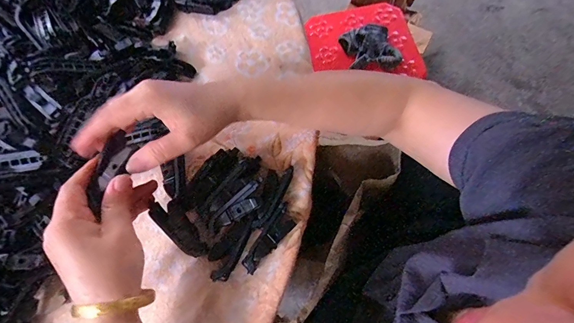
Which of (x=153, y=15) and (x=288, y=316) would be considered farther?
(x=288, y=316)

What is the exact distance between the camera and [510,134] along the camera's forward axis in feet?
0.838

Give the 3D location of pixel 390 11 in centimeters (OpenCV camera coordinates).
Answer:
(25.0, -36.6, 73.3)

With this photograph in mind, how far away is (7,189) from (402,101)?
0.420 metres

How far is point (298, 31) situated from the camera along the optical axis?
1.293ft

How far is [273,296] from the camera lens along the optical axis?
290 mm

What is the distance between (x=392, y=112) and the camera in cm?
33.9

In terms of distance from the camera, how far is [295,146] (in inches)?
13.50

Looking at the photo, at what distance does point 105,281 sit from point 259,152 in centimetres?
18.7

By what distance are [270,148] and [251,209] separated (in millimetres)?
81

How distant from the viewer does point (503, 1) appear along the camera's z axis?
1059mm

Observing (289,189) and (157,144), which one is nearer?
(157,144)

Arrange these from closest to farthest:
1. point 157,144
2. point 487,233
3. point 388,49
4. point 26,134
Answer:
1. point 157,144
2. point 487,233
3. point 26,134
4. point 388,49

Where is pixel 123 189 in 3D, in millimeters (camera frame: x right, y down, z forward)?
(-131, 22, 241)

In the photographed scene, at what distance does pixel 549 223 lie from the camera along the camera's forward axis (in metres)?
0.222

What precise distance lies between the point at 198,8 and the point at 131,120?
0.755 ft

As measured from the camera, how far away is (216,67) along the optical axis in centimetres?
37.9

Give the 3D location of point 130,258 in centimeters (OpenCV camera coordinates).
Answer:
(-11.7, 7.2, 22.5)

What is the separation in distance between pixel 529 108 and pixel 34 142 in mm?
1663

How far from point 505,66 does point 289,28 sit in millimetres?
1173

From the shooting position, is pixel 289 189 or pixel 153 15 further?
pixel 153 15

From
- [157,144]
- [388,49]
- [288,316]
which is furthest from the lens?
[388,49]

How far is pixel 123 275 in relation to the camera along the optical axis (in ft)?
0.710
